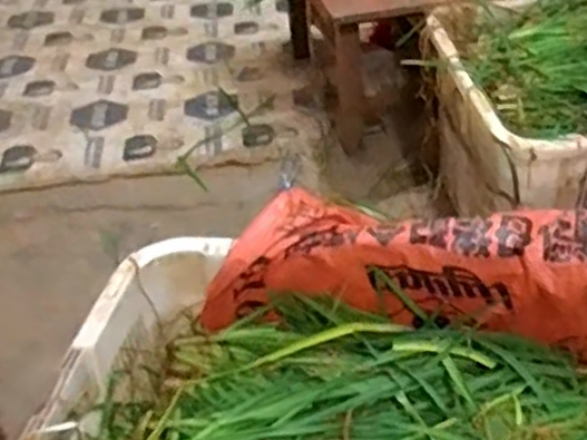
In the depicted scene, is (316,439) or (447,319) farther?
(447,319)

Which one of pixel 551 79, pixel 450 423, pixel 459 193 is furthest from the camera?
pixel 459 193

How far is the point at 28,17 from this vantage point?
252.3 centimetres

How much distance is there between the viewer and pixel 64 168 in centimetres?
176.4

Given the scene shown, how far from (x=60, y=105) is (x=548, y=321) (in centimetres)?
139.6

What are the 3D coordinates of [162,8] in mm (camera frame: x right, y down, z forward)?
(-379, -637, 2448)

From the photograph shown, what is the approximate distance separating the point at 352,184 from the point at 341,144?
12.1 cm

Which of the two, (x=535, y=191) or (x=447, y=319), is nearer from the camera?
(x=447, y=319)

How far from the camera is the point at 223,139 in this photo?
1.762m

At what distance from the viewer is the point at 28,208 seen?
1.700m

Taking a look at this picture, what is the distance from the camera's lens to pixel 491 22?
1.429 meters

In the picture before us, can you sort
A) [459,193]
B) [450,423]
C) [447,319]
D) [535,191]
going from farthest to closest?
1. [459,193]
2. [535,191]
3. [447,319]
4. [450,423]

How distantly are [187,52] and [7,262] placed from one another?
32.56 inches

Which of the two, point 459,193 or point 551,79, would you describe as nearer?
point 551,79

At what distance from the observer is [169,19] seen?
2.367 metres

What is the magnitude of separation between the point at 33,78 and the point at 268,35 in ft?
2.006

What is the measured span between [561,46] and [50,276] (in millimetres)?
1016

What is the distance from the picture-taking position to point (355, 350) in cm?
92.7

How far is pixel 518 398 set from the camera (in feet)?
2.793

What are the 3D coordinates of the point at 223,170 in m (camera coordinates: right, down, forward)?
(-0.138, -0.105, 1.705)

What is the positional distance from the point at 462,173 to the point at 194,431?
2.259 feet

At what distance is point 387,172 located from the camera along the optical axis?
1669mm

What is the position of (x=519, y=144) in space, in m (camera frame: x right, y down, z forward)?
(0.324, -0.108, 1.093)
